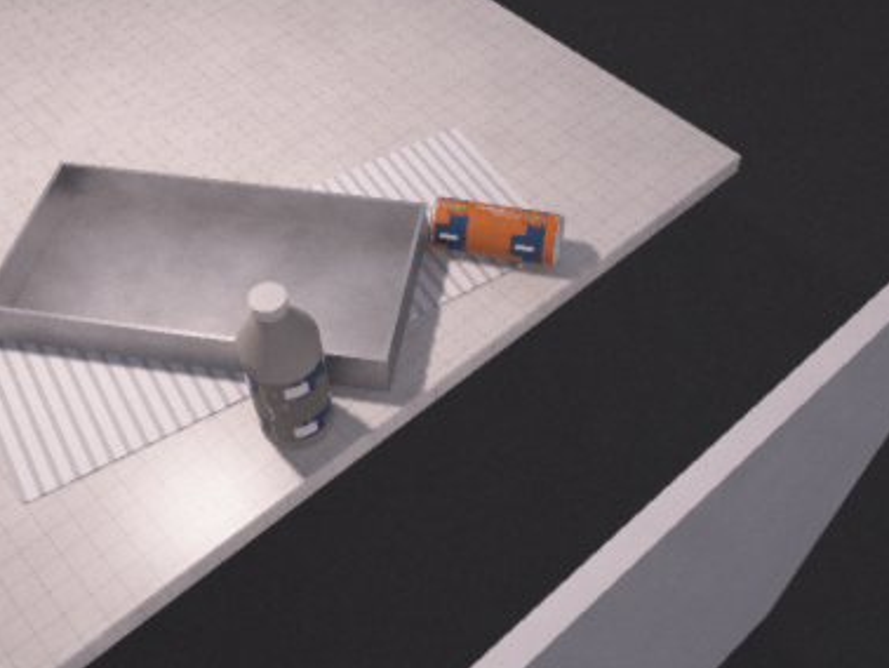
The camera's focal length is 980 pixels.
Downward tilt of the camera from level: 53°
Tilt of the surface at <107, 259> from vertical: 90°
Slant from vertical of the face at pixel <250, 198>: 1°
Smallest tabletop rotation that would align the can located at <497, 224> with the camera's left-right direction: 13°
